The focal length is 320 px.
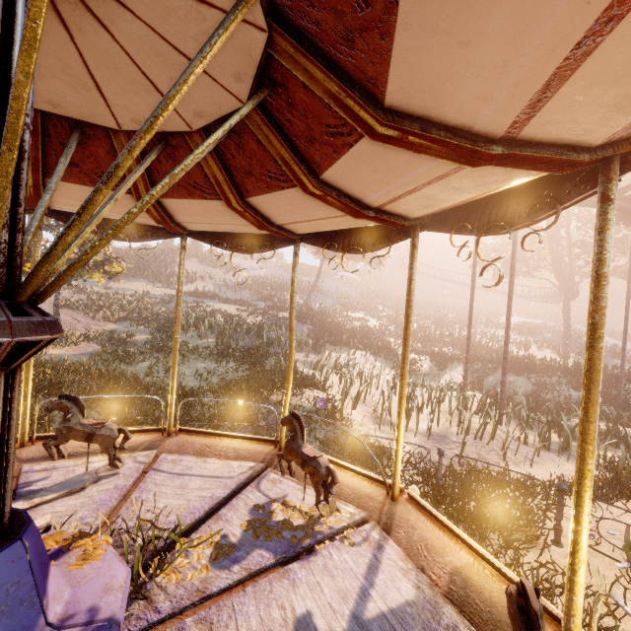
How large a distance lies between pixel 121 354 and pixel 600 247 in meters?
14.2

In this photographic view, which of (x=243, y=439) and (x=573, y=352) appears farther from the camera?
(x=573, y=352)

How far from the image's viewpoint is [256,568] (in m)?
2.82

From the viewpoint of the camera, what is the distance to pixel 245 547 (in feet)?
10.1

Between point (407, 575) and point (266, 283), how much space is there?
40966 millimetres

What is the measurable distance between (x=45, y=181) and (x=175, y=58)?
2251 millimetres

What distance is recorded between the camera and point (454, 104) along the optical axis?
166 centimetres

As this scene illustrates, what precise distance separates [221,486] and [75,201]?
397 centimetres

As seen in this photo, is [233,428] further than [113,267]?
No

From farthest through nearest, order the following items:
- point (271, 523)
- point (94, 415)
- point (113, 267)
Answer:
1. point (113, 267)
2. point (94, 415)
3. point (271, 523)

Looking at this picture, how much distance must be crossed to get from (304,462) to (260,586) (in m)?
1.26

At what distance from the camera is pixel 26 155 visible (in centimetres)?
167

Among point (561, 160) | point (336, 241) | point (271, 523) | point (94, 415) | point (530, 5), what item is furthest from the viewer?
point (94, 415)

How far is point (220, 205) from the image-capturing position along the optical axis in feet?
12.1

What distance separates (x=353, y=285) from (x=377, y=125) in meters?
55.8

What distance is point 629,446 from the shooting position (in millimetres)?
10438

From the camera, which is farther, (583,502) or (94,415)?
(94,415)

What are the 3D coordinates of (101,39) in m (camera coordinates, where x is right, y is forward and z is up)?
(-1.49, 2.20, 1.92)

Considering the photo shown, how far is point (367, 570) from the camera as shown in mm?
2908

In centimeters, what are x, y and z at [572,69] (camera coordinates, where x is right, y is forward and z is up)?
(111, 136, 106)

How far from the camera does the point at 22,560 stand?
5.40ft

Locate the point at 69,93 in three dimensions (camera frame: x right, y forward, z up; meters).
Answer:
(-2.02, 2.60, 1.83)

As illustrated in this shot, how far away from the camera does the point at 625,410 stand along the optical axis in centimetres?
1539
